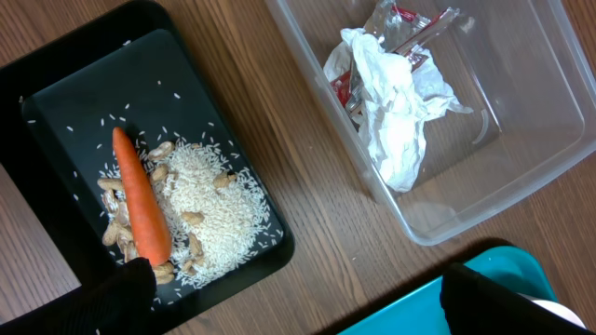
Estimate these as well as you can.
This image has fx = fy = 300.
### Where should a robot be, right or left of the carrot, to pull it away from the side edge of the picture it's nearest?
right

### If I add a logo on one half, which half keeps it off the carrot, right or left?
right

